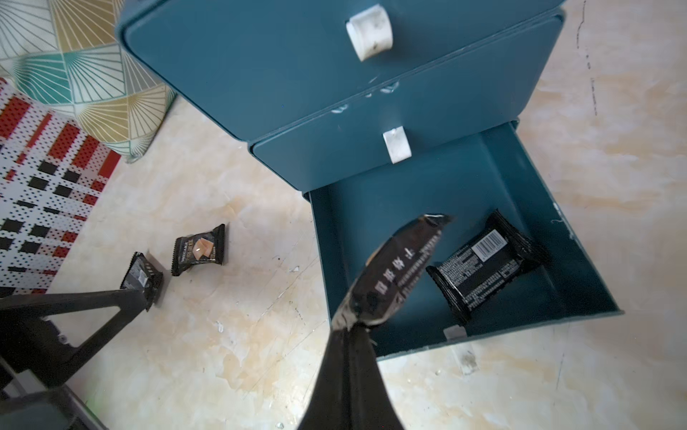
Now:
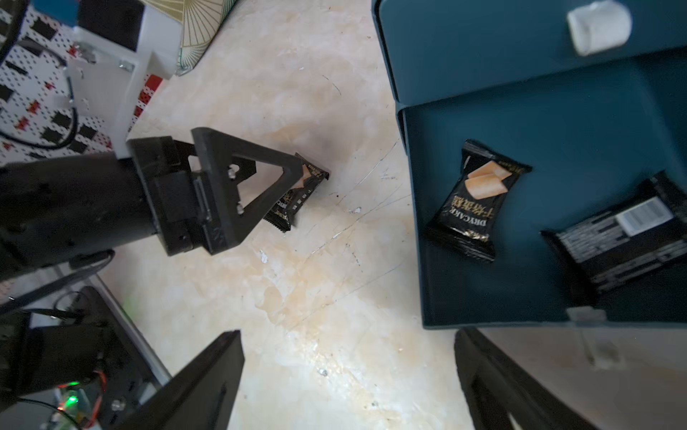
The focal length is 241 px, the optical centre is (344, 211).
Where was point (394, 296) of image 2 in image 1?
hidden
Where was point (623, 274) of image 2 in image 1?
[482, 292]
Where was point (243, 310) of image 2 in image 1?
[206, 382]
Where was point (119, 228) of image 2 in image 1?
moved
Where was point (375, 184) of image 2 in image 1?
[308, 243]
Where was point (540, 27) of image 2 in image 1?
[369, 142]
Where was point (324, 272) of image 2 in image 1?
[273, 330]
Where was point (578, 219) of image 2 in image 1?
[454, 252]
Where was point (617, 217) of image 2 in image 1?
[473, 249]
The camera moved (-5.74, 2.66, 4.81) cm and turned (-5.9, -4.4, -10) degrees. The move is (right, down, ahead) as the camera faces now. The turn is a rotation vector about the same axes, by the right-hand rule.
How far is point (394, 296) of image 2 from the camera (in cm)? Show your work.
Same point in image 1: hidden, so can't triangulate
Depth ≈ 21.4 cm
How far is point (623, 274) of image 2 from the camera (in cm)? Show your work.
Same point in image 1: (482, 292)
Lens distortion: small
Corrected for the turn = (482, 292) rotated by (5.9, 4.4, 10) degrees = (488, 293)
Disparity in x = 488 − 623 = -135 px
Pixels from centre = 488 − 344 = 144 px
Depth = (focal length × move right − pixels from centre × move ahead) / disparity = (241 × (-5.74) − 144 × 4.81) / (-135) = (-1383.34 − 692.64) / (-135) = -2075.98 / (-135) = 15.4 cm
